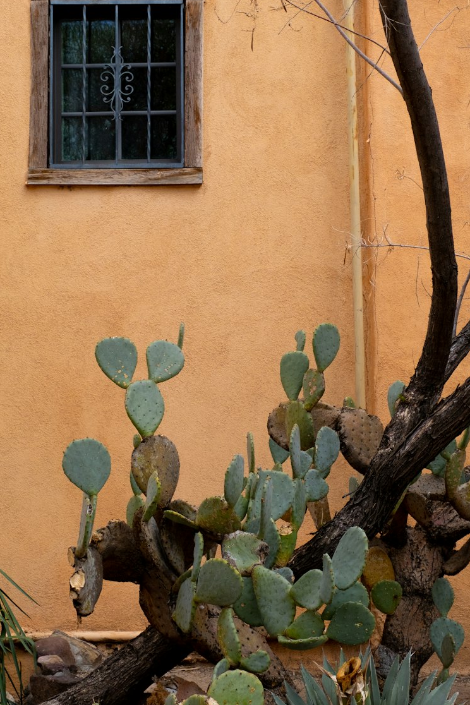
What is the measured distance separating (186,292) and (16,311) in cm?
95

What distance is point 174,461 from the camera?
11.5 feet

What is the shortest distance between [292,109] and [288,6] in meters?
0.57

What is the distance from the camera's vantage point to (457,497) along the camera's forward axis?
386 cm

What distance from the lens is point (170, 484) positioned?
3.49 meters

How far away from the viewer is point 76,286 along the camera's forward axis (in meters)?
5.57

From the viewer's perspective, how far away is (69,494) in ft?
17.8

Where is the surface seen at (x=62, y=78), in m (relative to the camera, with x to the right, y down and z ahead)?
(-1.02, -1.62, 5.88)

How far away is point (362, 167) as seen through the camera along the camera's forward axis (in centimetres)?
554

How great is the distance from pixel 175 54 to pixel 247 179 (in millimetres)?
891

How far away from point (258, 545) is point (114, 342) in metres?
0.86

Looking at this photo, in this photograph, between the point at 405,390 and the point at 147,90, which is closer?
the point at 405,390

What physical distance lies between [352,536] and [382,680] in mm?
1181

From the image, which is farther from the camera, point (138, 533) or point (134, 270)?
point (134, 270)

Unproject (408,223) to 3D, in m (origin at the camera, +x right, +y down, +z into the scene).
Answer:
(0.93, -0.69, 5.36)

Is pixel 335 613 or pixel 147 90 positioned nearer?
pixel 335 613

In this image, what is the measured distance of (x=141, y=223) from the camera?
5.60m

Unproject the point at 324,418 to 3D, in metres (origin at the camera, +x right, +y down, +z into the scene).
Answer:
(0.37, 0.27, 4.21)

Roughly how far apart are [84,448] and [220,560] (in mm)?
620

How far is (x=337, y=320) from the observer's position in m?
5.56

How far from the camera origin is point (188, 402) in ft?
18.1
